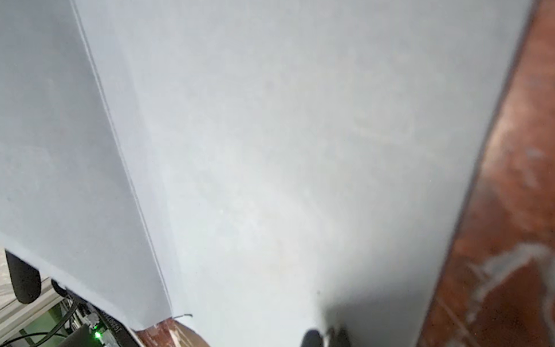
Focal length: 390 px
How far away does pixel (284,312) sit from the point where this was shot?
Somewhere near 11.4 cm.
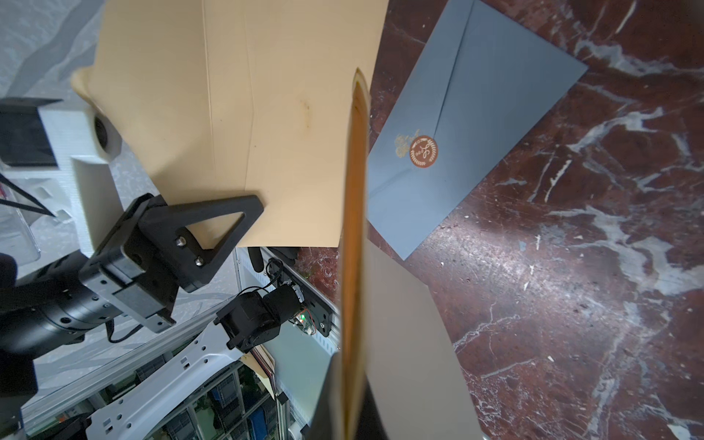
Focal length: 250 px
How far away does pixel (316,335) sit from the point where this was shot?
Somewhere near 52.3 cm.
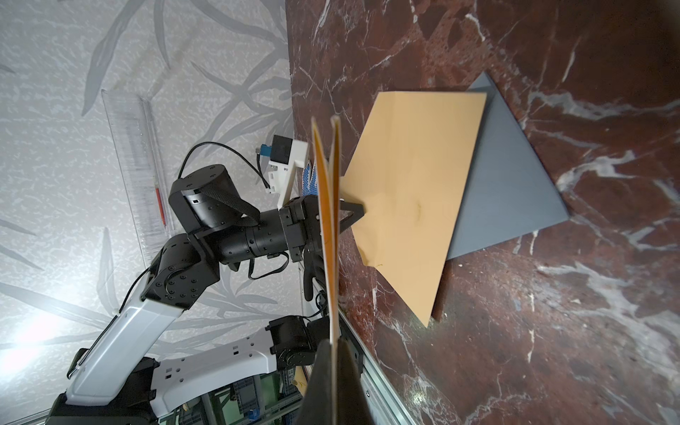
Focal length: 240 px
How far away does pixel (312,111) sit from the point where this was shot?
Somewhere near 50.0 cm.
